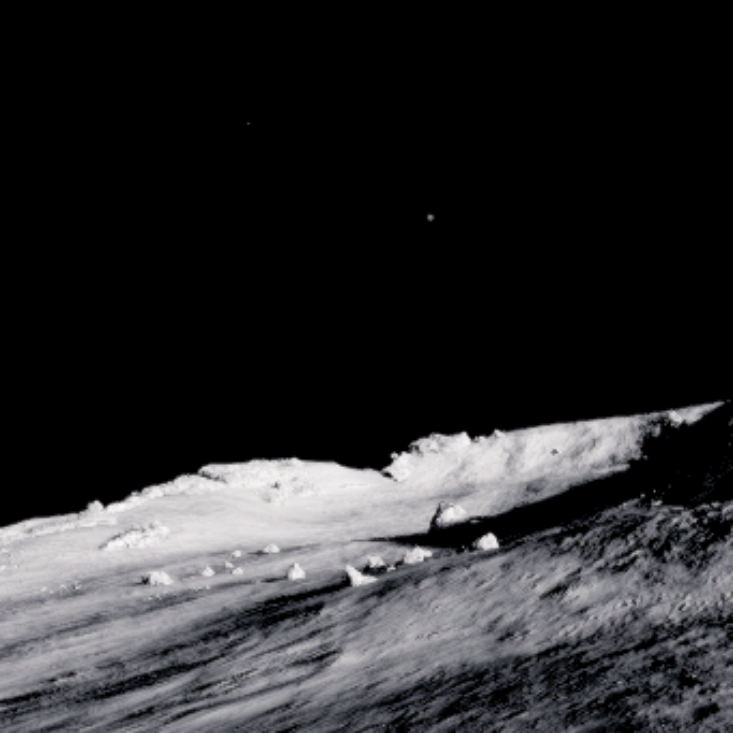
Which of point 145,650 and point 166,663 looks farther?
point 145,650

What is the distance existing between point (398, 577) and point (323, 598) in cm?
393

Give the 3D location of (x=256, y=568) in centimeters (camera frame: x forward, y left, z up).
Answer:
(7250, 1118, -2174)

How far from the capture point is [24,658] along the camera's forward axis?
35463 millimetres

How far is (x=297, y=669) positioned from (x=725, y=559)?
14190 millimetres

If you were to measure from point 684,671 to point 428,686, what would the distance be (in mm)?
6050

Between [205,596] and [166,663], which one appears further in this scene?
[205,596]

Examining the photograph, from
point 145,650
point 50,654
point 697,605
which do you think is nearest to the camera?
point 697,605

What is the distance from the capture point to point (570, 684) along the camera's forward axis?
1164 centimetres

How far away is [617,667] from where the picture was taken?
1217 centimetres

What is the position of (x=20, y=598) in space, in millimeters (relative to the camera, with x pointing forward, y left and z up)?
(73258, 34322, -24255)

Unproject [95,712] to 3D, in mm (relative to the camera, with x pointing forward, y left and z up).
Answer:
(20393, 7863, -10331)

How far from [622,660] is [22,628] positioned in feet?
155

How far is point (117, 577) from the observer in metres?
80.3

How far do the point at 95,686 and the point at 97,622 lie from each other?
21.7 m

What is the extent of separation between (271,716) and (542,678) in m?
6.36

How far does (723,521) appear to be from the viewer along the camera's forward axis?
24.6 m

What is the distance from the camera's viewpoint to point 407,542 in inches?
2942

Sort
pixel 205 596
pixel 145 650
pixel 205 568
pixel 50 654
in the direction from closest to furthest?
pixel 145 650 < pixel 50 654 < pixel 205 596 < pixel 205 568

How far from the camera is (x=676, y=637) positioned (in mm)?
13870

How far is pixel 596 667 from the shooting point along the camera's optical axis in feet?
41.4

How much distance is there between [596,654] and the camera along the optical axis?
1400 cm

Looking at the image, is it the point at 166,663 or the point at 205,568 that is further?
the point at 205,568
